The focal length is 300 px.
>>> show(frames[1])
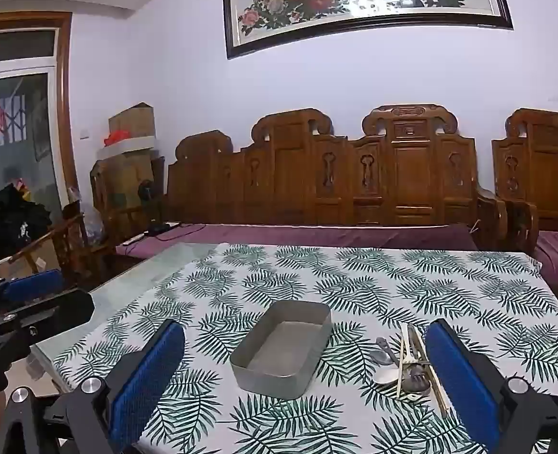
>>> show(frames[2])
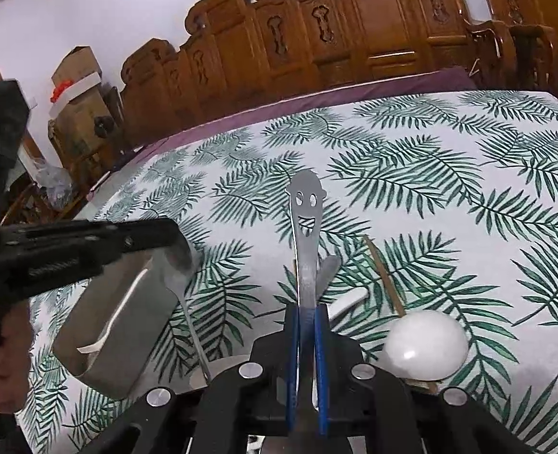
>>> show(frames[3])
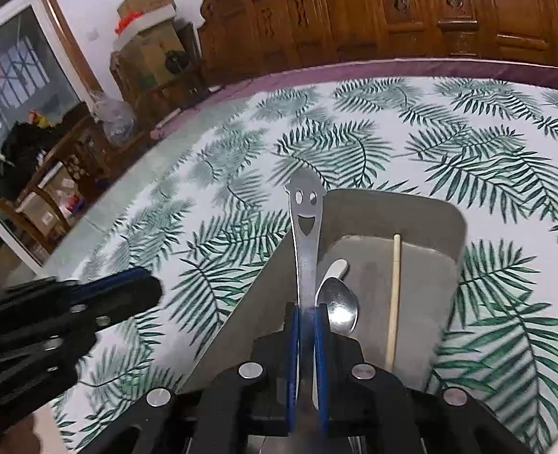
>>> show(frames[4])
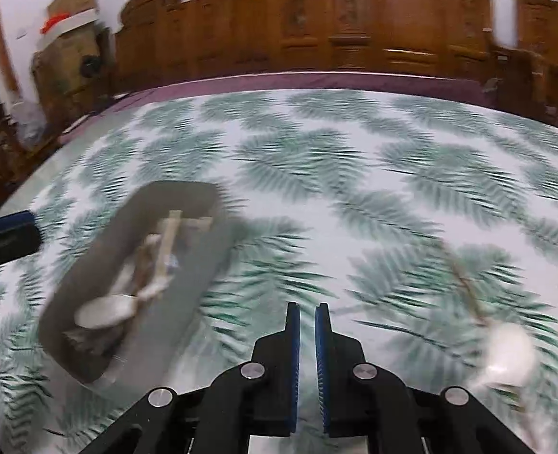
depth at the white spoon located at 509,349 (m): 0.14
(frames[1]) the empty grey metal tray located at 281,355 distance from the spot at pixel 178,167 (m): 1.97
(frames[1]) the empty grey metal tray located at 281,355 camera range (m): 0.50
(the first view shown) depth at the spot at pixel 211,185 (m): 2.03
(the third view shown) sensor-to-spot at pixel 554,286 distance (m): 0.14
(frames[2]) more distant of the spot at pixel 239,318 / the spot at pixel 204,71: spot at pixel 204,71
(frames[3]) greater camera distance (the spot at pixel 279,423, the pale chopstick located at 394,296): pale chopstick located at 394,296
